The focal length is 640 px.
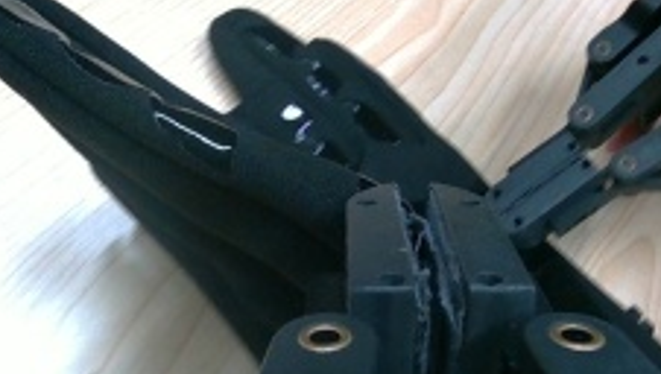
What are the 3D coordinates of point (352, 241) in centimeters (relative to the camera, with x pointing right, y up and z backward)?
(0.3, -0.8, -9.4)

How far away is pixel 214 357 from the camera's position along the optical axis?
17.7cm

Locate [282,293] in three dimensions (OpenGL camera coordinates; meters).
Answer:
(-0.012, -0.026, -0.153)

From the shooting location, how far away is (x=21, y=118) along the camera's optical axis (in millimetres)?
212

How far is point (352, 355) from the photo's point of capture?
7.1 centimetres

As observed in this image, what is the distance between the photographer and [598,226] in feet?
0.791

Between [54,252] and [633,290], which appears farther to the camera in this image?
[633,290]

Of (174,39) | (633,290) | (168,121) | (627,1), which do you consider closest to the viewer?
(168,121)

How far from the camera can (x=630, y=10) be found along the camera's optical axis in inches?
8.00

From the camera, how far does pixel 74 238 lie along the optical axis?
0.625 ft

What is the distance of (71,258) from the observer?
0.186 metres

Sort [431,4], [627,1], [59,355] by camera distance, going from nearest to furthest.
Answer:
[59,355], [431,4], [627,1]

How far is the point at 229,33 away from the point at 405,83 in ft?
0.234

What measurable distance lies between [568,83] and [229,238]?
21.4 cm

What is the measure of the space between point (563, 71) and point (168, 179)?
22.8 centimetres

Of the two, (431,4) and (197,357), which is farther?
(431,4)

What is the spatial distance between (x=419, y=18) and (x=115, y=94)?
0.665ft

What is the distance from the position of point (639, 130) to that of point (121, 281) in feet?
0.570

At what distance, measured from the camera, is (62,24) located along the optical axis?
0.402 ft

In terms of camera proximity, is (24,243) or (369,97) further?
(369,97)

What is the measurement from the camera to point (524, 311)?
0.263 ft

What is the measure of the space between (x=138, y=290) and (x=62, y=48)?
0.089 metres

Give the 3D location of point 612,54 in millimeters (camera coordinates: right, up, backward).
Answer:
(89, 42, -200)
